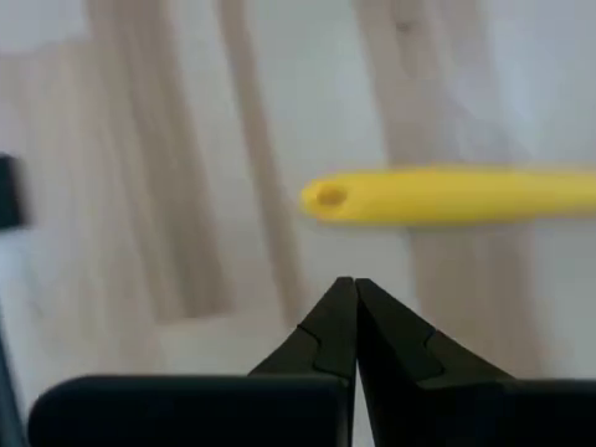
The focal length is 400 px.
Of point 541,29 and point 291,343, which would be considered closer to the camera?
point 291,343

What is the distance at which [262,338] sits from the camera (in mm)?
136

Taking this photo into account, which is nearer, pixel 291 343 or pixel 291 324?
pixel 291 343

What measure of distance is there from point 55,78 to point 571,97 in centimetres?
17.1

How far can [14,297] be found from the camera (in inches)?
5.65

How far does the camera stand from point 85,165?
5.51 inches

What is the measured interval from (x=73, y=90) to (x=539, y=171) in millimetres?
155

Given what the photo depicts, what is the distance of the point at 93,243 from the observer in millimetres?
141

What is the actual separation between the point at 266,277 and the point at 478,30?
0.347 ft

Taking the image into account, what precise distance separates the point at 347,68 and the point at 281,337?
9.1 centimetres

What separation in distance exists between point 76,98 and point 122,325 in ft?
0.257

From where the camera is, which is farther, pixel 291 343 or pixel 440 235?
pixel 440 235

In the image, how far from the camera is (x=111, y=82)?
0.454 ft

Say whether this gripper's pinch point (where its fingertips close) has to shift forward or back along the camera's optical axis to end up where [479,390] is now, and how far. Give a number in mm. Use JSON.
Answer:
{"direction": "back", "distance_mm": 69}

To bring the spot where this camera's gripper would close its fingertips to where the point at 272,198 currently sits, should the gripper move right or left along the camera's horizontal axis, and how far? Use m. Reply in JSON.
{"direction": "left", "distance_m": 0.024}

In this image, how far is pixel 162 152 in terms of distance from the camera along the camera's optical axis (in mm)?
138

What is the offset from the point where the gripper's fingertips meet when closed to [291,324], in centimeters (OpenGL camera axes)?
(-1.8, -1.5, -2.7)

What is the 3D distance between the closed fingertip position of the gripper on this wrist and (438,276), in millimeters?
38

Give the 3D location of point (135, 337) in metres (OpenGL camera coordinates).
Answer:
(-0.055, -0.039, -0.140)

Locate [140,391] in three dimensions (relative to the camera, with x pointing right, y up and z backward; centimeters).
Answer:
(-1.3, -1.4, -3.5)

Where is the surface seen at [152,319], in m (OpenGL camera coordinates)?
(-0.049, -0.033, -0.140)

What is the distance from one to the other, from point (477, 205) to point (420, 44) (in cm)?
5.5

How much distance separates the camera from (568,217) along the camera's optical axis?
0.415 feet

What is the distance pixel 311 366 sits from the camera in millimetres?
61

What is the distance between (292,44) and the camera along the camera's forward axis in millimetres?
133
